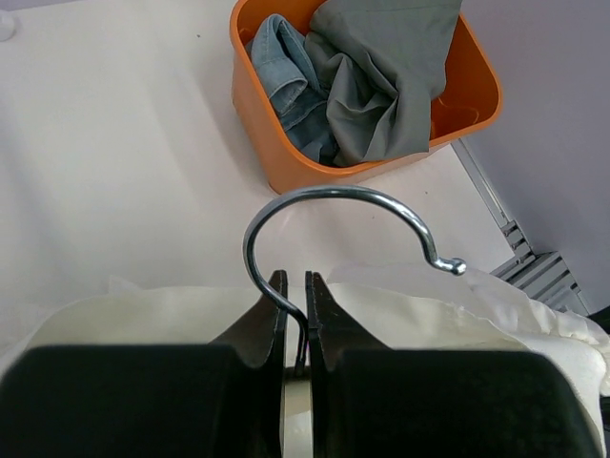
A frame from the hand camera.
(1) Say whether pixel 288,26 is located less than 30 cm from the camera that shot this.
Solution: No
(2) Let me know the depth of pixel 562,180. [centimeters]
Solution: About 67.7 cm.
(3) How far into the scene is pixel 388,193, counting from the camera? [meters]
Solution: Looks like 0.665 m.
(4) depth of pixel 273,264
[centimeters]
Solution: 56.8 cm from the camera.
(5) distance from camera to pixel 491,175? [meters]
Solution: It's about 0.798 m away.
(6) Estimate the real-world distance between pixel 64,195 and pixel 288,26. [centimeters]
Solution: It's about 37.8 cm.
